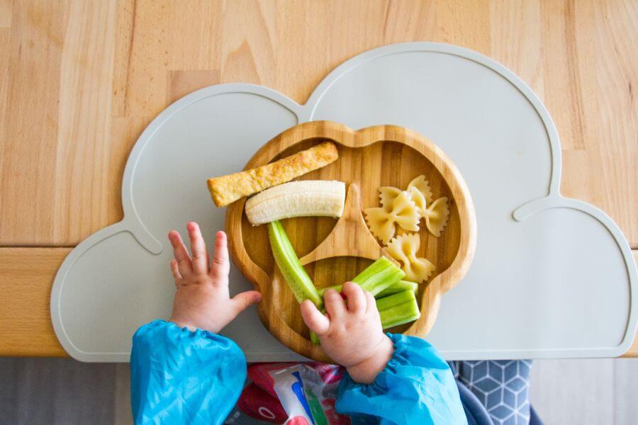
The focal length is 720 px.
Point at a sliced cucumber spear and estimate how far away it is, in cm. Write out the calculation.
Location: (375, 277)
Endpoints: (320, 292), (402, 270)
Apparent size = sqrt((402 - 320)**2 + (292 - 270)**2) = 85 px
Physical size ~ 6.5 cm
Distance from the camera = focal length * physical size / apparent size = 720 * 6.5 / 85 = 55.1 cm
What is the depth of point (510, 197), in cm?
60.0
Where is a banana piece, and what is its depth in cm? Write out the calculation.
Location: (297, 201)
Endpoints: (245, 209), (344, 193)
Apparent size = sqrt((344 - 245)**2 + (209 - 193)**2) = 100 px
Physical size ~ 7.8 cm
Distance from the camera = focal length * physical size / apparent size = 720 * 7.8 / 100 = 56.2 cm
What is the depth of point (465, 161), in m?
0.602
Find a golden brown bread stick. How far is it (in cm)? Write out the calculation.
Location: (271, 174)
Endpoints: (211, 195), (336, 150)
Apparent size = sqrt((336 - 211)**2 + (195 - 150)**2) = 133 px
Physical size ~ 10.3 cm
Distance from the camera = focal length * physical size / apparent size = 720 * 10.3 / 133 = 55.8 cm
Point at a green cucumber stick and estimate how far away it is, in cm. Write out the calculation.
Location: (291, 265)
Endpoints: (269, 223), (319, 308)
Apparent size = sqrt((319 - 269)**2 + (308 - 223)**2) = 99 px
Physical size ~ 7.6 cm
Distance from the camera = focal length * physical size / apparent size = 720 * 7.6 / 99 = 55.3 cm
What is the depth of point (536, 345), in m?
0.585
